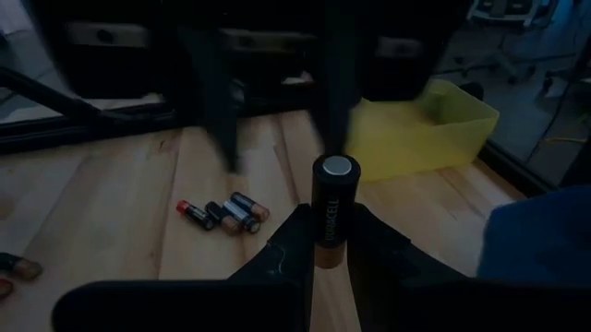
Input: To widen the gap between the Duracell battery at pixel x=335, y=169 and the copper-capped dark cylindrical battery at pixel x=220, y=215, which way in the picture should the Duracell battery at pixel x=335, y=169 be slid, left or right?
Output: right
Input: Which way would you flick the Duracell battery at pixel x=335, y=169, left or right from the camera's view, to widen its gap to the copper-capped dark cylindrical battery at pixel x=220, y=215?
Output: right
